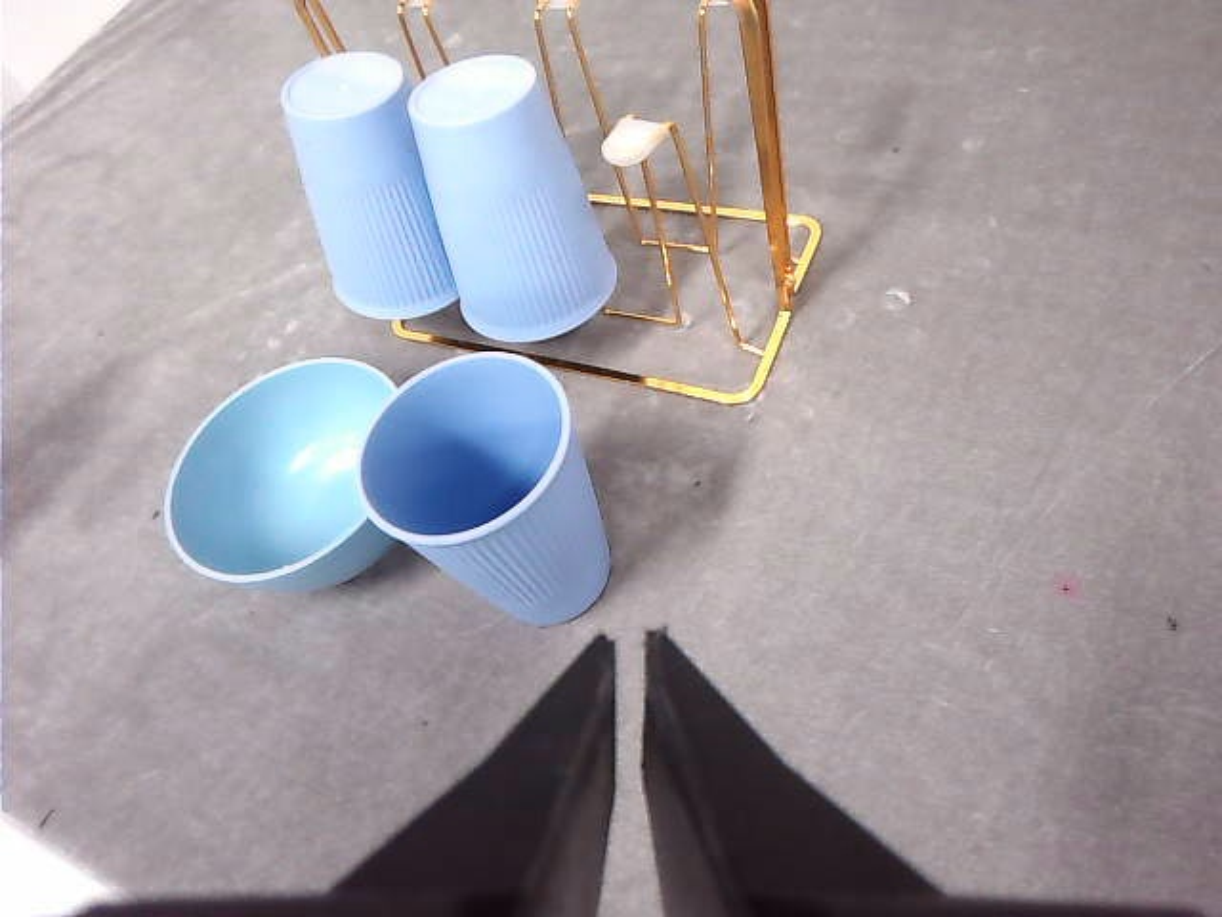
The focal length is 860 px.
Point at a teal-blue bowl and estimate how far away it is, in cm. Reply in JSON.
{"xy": [279, 470], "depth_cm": 44.5}
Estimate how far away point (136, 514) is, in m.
0.48
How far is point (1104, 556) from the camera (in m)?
0.34
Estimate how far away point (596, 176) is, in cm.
54.2
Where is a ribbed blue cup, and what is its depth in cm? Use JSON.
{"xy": [489, 486], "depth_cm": 37.3}
